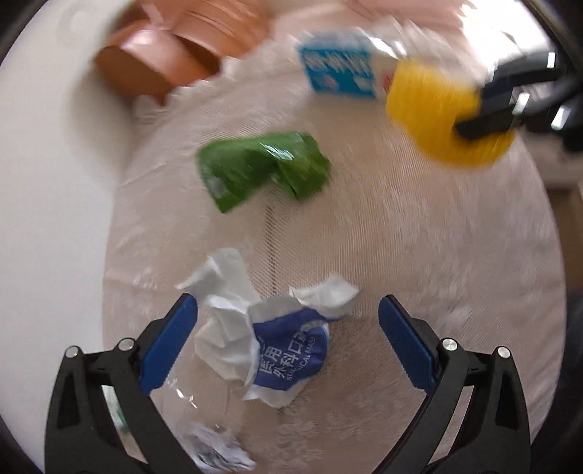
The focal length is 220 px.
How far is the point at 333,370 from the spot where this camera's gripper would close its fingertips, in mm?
71

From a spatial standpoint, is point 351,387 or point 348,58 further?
point 348,58

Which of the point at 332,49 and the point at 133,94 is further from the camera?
the point at 133,94

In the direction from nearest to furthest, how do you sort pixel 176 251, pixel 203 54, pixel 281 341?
pixel 281 341
pixel 176 251
pixel 203 54

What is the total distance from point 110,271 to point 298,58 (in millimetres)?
404

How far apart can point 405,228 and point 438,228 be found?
0.028m

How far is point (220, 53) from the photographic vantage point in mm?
368

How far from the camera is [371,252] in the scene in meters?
0.158

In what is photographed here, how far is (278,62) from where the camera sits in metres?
0.245

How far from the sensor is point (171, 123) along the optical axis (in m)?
0.293

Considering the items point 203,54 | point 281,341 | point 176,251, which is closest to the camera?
point 281,341

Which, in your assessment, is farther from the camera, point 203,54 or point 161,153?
point 203,54

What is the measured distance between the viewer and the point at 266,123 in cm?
22.0

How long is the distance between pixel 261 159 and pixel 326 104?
11.1 centimetres

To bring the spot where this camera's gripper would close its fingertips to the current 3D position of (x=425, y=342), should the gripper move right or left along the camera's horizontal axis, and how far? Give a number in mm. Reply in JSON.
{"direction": "right", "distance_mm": 53}

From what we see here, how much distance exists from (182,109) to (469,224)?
0.403 m

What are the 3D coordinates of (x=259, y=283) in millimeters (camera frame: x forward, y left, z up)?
(175, 22, -36)

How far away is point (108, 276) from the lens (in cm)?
25.3

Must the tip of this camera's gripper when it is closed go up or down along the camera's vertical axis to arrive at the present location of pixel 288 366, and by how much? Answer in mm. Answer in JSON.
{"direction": "down", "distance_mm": 48}

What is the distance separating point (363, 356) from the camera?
5.43 inches

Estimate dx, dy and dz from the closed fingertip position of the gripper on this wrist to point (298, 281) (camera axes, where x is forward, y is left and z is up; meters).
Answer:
(0.036, -0.009, 0.002)

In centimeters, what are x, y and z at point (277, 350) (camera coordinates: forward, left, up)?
(12.5, 0.6, -6.9)

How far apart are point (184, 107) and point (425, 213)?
1.187 ft

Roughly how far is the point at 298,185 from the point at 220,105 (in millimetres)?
190

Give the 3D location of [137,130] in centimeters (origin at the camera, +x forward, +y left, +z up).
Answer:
(33.0, 29.5, 20.9)

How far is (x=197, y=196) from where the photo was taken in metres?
0.222

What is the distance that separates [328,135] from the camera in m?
0.196
